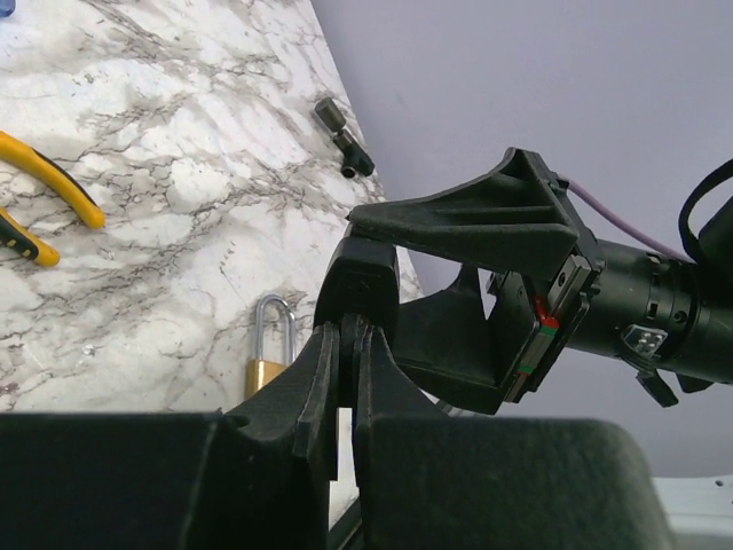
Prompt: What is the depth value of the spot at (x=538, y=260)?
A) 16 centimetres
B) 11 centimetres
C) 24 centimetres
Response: A

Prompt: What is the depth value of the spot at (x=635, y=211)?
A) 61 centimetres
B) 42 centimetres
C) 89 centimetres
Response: A

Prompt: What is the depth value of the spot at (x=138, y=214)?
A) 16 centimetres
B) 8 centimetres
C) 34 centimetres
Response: C

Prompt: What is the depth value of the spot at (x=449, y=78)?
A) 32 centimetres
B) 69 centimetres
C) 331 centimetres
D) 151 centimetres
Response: B

